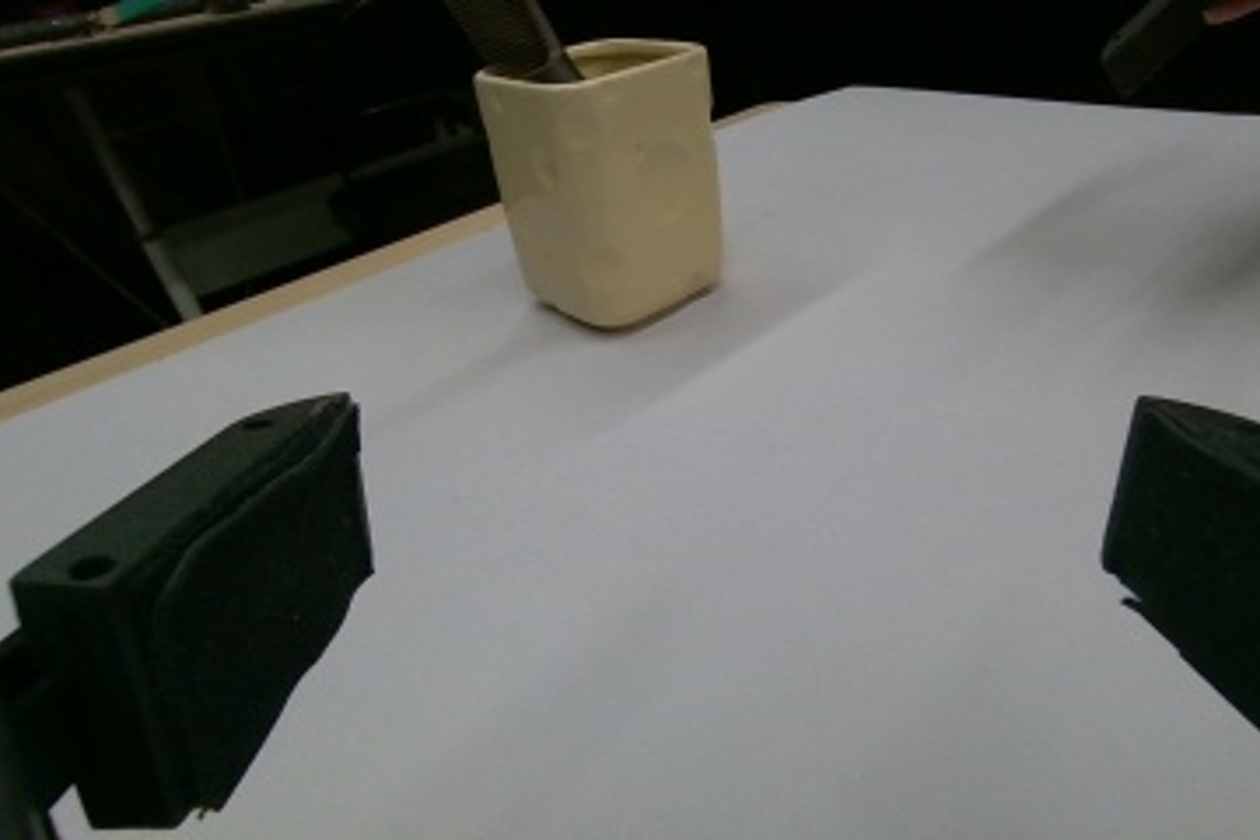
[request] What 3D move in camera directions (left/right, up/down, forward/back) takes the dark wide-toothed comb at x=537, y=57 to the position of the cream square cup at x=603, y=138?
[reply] Right by 2.9 centimetres, down by 3.8 centimetres, back by 1.3 centimetres
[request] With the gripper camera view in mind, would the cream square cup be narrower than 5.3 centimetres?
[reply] No
